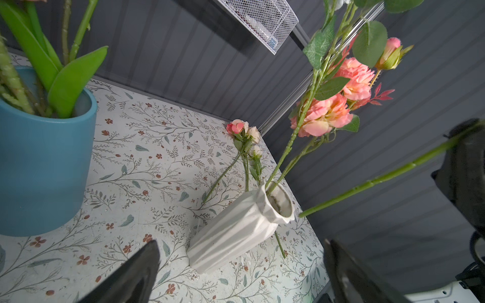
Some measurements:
Q1. What would the camera-frame (x right, y down, z forward) coordinates of the pink-budded flower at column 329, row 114 be, in cm, if you shifted the origin to the gripper's fingertips?
A1. (11.3, -9.6, 12.6)

Q2. from the fingertips to the long leaf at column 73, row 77, what's the x, y, z offset in cm? axes are x right, y down, z forward.
A2. (-16.0, -11.7, 6.8)

